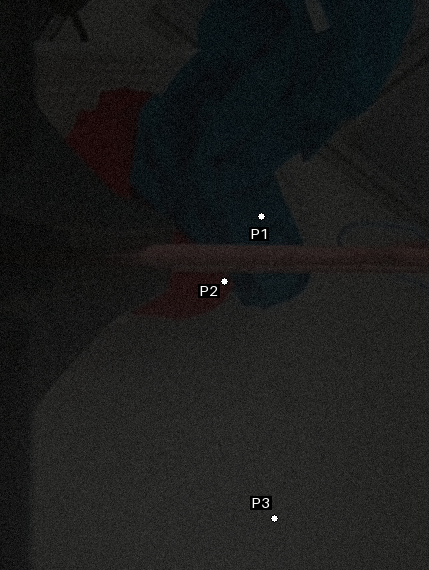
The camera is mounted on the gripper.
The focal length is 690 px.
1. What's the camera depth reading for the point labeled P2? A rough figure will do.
around 57 centimeters
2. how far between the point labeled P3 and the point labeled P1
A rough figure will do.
around 30 centimeters
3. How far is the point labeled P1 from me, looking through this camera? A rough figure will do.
around 62 centimeters
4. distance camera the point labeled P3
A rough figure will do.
around 68 centimeters
